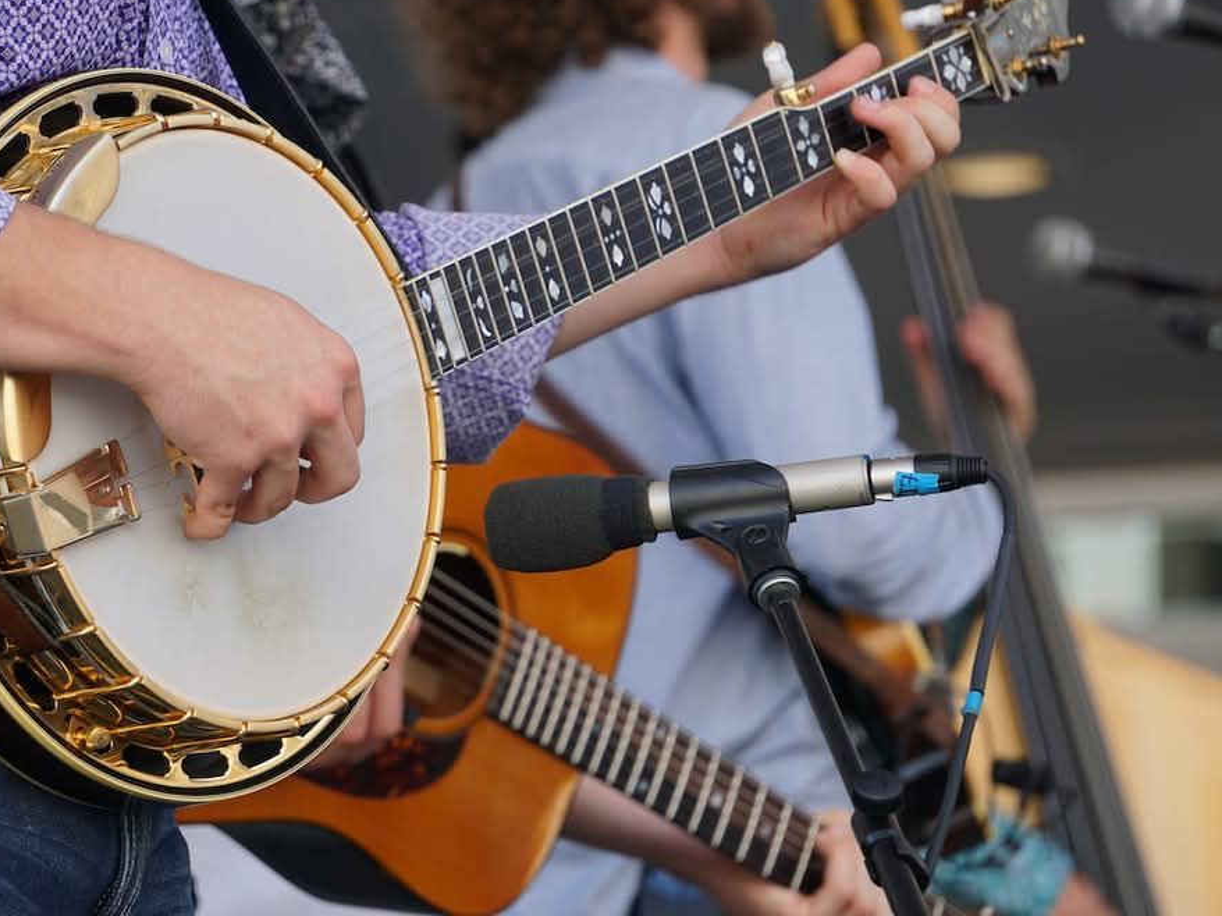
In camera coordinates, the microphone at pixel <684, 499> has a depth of 1.24 metres.
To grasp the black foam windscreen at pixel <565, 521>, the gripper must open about 0.04 metres.
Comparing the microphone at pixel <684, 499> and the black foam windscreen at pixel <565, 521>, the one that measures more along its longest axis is the microphone.
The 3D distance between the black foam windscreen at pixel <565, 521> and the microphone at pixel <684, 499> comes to 0.06 metres.
